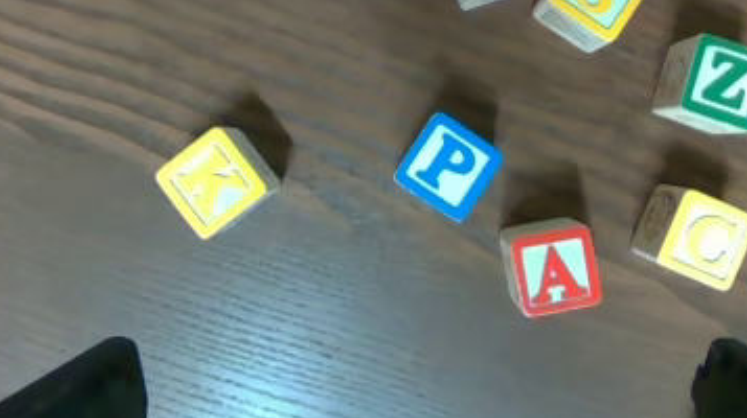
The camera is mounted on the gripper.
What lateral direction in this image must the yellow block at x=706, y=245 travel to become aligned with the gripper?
left
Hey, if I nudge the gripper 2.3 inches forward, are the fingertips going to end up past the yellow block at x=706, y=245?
no
